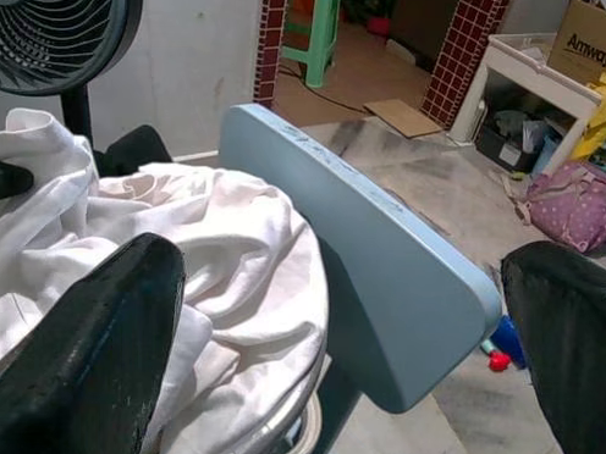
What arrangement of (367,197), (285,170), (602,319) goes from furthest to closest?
(285,170) > (367,197) > (602,319)

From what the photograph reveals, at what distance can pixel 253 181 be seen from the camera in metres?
0.46

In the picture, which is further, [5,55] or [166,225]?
[5,55]

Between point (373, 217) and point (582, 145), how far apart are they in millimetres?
1363

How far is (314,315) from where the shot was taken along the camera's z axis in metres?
0.38

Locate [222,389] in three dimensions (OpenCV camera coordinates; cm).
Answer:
(-5.5, 11.2, 33.8)

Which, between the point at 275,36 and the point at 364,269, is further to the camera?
the point at 275,36

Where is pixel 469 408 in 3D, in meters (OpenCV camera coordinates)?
(0.353, 0.385, 1.040)

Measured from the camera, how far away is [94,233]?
0.35 m

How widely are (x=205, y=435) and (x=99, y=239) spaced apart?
0.15 metres

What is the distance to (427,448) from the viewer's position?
3.147ft

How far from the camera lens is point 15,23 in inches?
23.23

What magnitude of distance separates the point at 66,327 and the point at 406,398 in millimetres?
424

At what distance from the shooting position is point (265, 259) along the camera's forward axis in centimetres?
37.9

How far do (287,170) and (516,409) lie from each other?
0.85 meters

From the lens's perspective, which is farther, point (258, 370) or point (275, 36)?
point (275, 36)

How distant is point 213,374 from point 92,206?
0.15 m

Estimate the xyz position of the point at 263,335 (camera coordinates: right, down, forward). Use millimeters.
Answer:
(-29, 78, 354)

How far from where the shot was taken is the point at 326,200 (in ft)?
1.58

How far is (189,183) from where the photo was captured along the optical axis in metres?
0.44

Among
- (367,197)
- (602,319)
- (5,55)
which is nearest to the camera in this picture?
(602,319)

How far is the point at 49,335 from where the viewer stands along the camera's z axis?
65 mm

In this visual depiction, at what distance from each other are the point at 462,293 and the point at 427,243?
51mm
